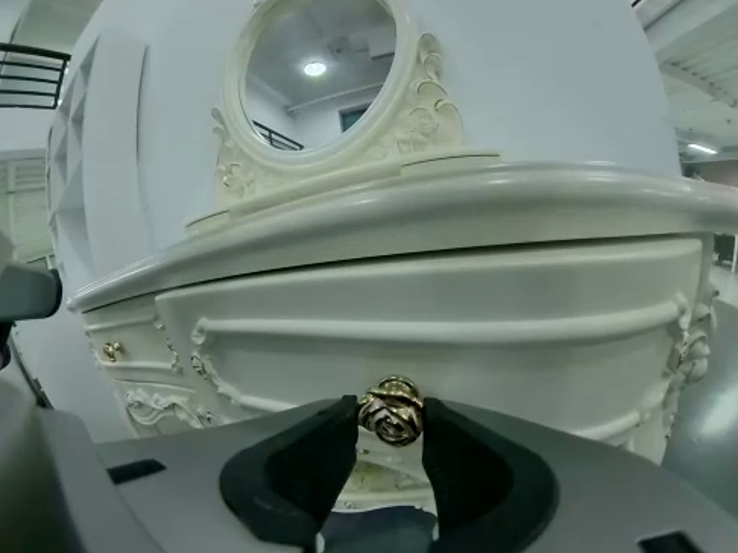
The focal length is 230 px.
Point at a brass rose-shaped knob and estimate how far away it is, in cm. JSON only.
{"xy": [391, 407], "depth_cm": 9.4}
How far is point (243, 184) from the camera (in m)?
0.511
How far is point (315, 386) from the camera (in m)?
0.122
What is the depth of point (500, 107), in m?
0.404
